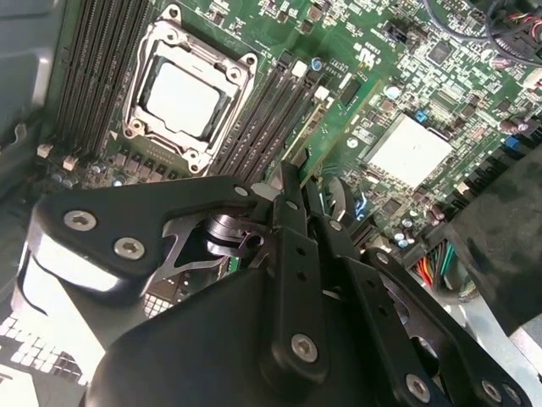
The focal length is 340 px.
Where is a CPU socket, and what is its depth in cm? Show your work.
Location: (189, 92)
Edges: (137, 63), (237, 117)
Apparent span = sqrt((237 - 137)^2 + (117 - 63)^2) = 114 px
Actual span: about 7.6 cm
Distance from the camera = focal length * actual span / apparent span = 340 * 7.6 / 114 = 22.7 cm
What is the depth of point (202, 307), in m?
0.073
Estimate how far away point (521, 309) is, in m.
0.178
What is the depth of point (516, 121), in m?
0.227
